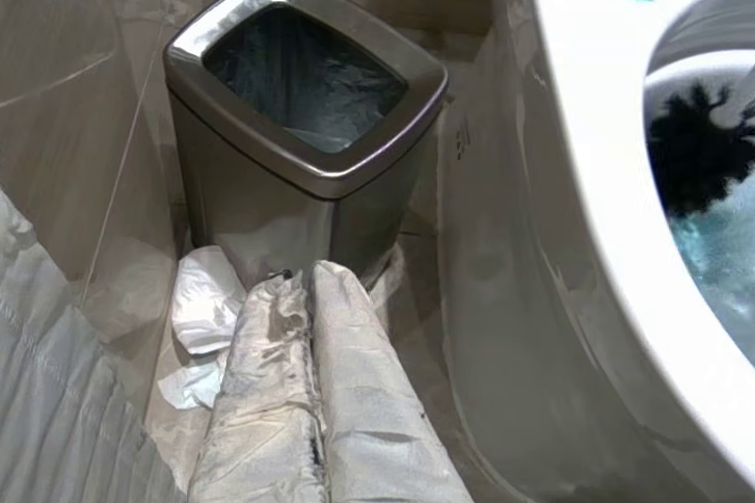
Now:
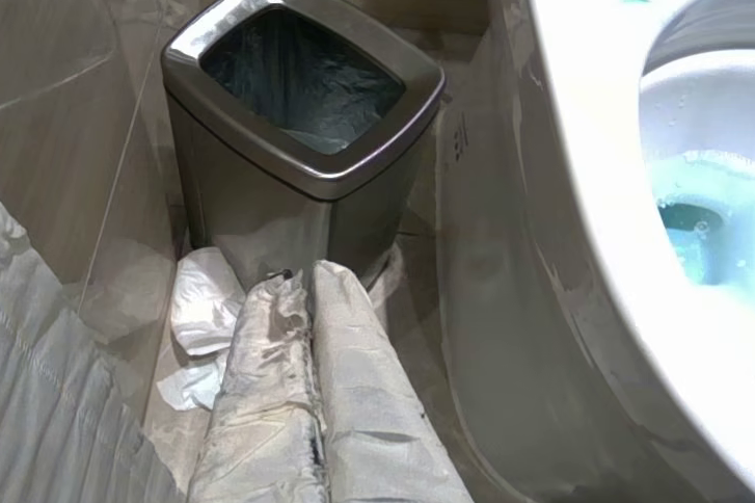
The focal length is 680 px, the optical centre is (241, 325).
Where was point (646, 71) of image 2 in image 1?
[651, 69]
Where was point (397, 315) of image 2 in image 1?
[398, 315]
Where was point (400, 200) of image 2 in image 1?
[402, 199]
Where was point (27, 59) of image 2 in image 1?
[30, 56]
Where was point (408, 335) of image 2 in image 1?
[409, 335]
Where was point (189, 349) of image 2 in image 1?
[190, 348]
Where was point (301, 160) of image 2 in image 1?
[304, 159]
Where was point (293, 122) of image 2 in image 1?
[295, 120]
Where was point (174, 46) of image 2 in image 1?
[177, 44]
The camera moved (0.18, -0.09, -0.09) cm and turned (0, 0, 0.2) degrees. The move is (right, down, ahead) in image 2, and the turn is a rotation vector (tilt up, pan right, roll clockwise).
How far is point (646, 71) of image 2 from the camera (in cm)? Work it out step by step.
Same point in image 1: (651, 69)
Lens distortion: small
Without the rotation = (651, 69) rotated by (0, 0, -0.2) degrees = (650, 68)
Parallax in x = 650 - 646 = 4 px, too small to triangulate
Estimated depth ≈ 45.8 cm
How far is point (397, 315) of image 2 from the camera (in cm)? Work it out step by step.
Same point in image 1: (398, 315)
Lens distortion: small
Without the rotation = (398, 315) rotated by (0, 0, -0.2) degrees = (398, 314)
Parallax in x = 398 - 397 = 1 px, too small to triangulate
Estimated depth ≈ 80.3 cm
